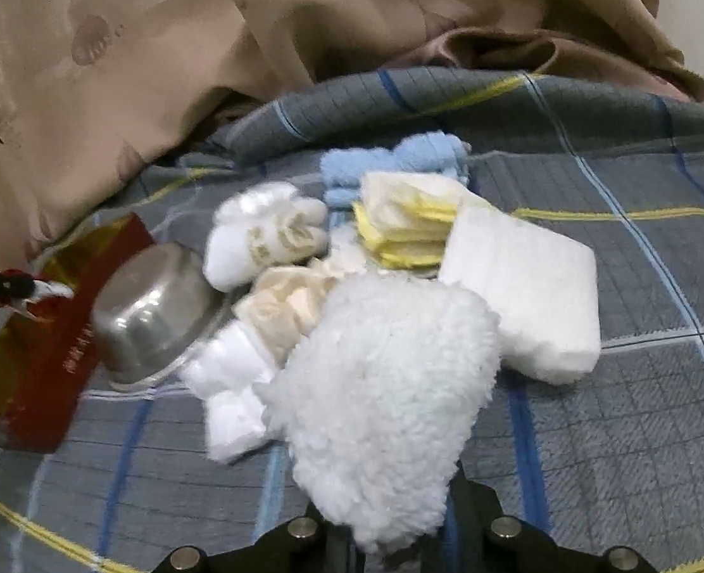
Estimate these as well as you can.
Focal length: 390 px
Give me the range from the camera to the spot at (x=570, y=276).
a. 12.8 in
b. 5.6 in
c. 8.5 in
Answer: b
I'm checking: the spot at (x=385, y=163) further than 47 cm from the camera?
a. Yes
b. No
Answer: b
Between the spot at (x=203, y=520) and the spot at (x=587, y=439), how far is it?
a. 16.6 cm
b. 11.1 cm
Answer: a
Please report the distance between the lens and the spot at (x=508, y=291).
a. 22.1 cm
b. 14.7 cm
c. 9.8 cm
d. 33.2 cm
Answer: b
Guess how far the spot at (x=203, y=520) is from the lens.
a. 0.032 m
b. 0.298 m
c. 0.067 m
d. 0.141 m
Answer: d
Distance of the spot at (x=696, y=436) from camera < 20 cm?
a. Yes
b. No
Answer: a
